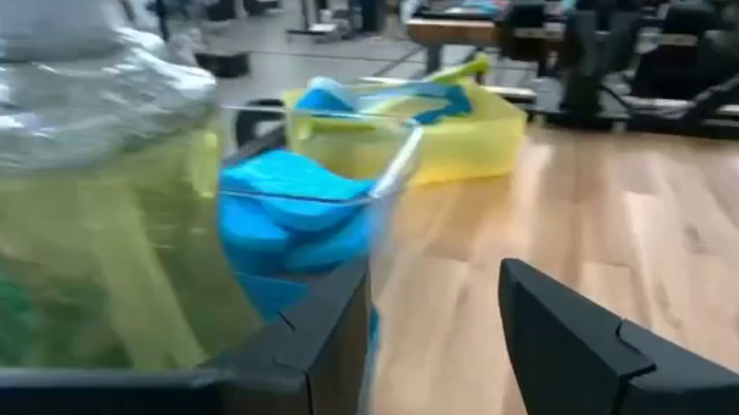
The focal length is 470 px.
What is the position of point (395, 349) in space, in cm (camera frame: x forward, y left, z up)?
(29.3, -1.7, -8.9)

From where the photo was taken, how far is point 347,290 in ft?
0.278

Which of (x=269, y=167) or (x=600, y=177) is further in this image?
(x=600, y=177)

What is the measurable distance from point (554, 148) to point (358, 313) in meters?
0.526

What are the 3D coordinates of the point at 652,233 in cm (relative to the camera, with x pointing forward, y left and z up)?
(38.6, -24.6, -2.3)

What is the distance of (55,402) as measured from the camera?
36mm

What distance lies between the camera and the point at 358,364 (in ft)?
0.285

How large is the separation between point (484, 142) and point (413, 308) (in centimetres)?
20.6

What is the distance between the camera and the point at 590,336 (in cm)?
6.6

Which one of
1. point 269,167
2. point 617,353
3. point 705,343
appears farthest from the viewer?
point 269,167

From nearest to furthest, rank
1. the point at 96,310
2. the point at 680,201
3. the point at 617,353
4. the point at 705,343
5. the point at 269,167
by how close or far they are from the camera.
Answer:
the point at 617,353, the point at 96,310, the point at 705,343, the point at 269,167, the point at 680,201

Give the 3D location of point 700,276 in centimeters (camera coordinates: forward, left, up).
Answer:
(33.3, -25.1, -5.2)

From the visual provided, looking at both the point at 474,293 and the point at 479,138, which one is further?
the point at 479,138

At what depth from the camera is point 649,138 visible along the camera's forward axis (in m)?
0.563

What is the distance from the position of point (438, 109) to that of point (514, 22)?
0.408 ft

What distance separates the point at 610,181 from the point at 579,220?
9.7 centimetres

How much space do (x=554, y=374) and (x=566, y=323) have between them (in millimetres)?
10

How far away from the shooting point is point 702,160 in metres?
0.503

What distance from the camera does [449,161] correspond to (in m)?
0.468

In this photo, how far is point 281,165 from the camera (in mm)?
363

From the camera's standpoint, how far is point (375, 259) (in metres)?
0.375

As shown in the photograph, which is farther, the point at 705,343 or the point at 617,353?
the point at 705,343

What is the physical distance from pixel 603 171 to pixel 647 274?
0.599ft
